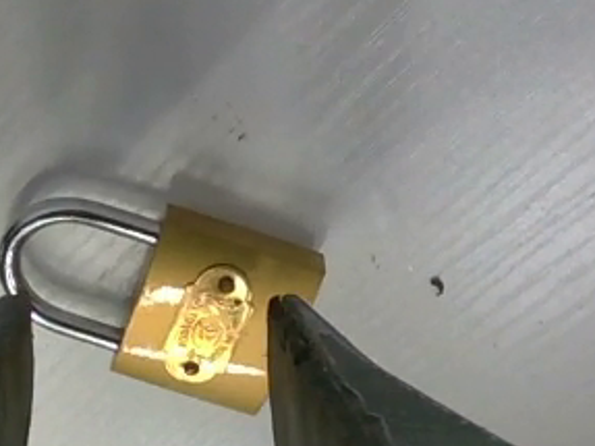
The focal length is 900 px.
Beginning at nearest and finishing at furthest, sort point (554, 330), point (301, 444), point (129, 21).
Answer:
point (301, 444), point (129, 21), point (554, 330)

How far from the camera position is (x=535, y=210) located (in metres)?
0.170

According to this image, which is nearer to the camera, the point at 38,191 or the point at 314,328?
the point at 314,328

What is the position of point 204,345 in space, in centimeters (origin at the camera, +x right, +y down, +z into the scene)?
(-1.8, 2.3, 17.1)

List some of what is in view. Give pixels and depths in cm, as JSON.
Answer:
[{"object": "small brass padlock", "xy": [216, 312], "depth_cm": 16.9}]

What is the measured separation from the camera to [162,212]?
0.552 feet

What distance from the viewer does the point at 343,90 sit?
15.8cm

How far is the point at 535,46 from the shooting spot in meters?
0.155

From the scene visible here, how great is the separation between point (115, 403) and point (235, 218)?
0.174 feet

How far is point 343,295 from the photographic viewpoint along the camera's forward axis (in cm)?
17.8

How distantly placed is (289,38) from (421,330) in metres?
0.066

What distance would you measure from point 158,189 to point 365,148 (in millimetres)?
38

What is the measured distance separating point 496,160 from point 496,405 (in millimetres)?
56

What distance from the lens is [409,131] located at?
16.2 cm

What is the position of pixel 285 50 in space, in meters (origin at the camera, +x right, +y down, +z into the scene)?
(-0.003, -0.029, 0.153)

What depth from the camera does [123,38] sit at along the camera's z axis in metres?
0.151

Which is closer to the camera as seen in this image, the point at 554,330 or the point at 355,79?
the point at 355,79

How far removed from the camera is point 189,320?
0.169 m
